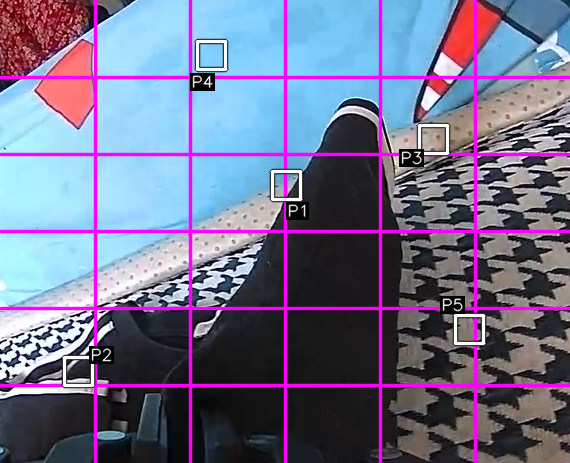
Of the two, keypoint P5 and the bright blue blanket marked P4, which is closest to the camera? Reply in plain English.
Of the bright blue blanket marked P4 and keypoint P5, the one nearer the lens is keypoint P5.
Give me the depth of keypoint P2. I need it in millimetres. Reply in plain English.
The z-distance from the camera to keypoint P2 is 333 millimeters.
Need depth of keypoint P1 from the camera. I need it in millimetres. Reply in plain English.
In this image, the depth of keypoint P1 is roughly 375 millimeters.
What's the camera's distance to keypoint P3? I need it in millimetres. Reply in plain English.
The depth of keypoint P3 is 339 millimeters.
